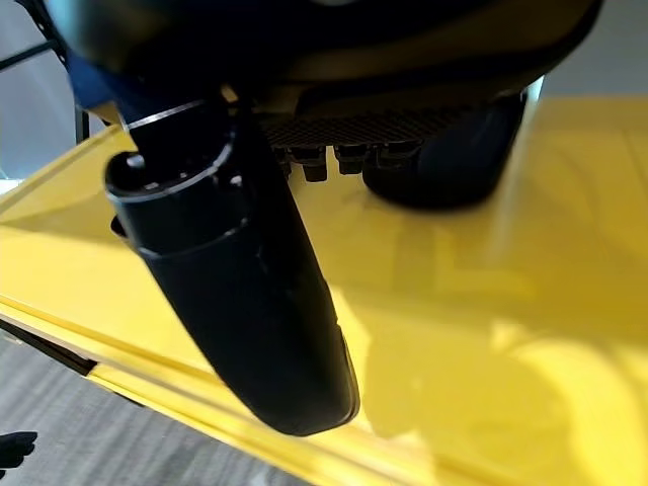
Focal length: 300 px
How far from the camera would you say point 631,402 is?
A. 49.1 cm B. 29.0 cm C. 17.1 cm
C
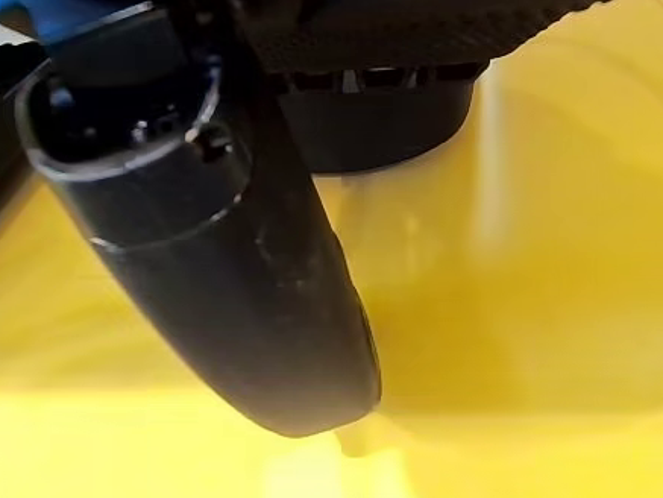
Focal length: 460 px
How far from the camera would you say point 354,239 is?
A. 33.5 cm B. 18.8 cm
B
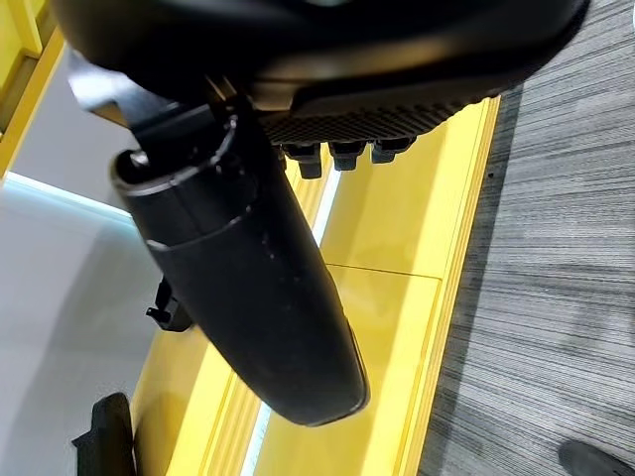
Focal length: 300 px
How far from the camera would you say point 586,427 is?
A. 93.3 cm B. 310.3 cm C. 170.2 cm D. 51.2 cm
D
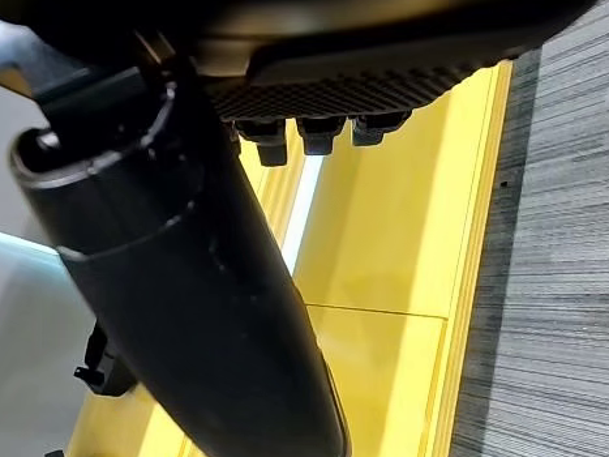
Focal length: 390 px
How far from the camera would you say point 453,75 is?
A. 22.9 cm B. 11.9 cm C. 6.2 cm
C
